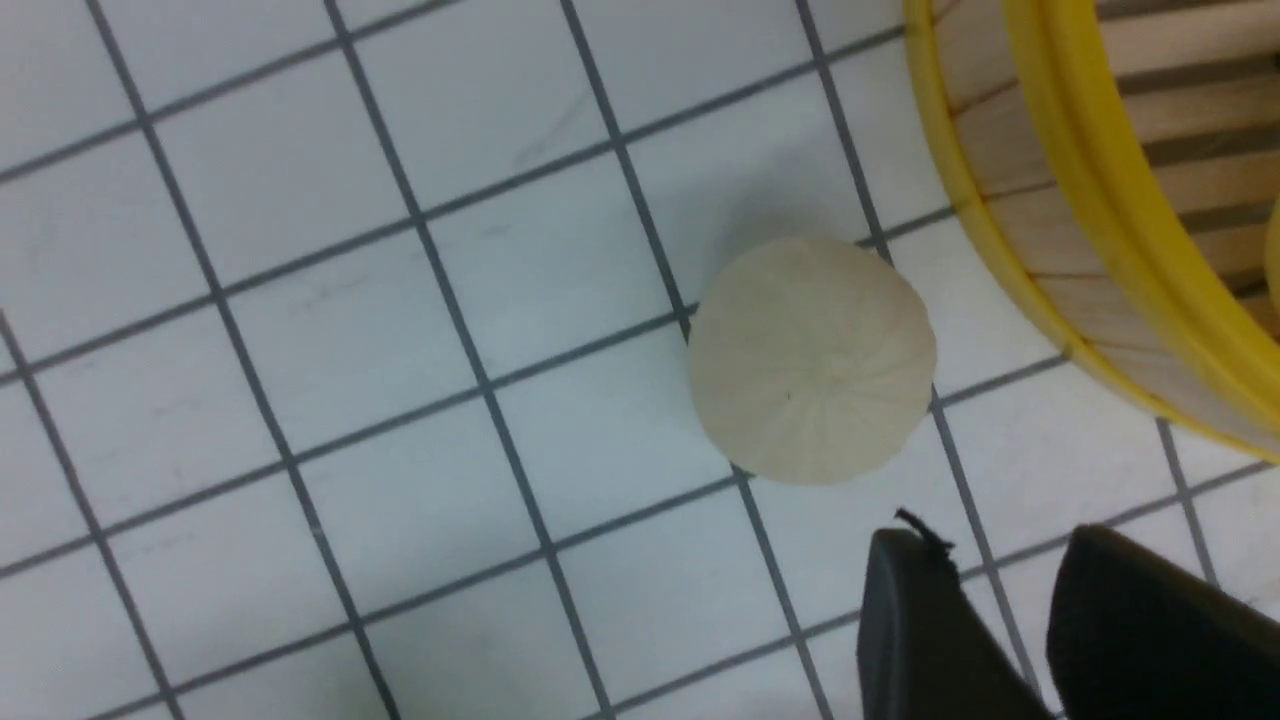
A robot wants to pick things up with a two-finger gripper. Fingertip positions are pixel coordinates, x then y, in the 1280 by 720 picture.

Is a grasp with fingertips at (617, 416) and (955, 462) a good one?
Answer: Yes

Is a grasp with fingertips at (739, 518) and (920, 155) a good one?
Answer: No

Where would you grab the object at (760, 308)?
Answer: [[803, 199], [808, 508]]

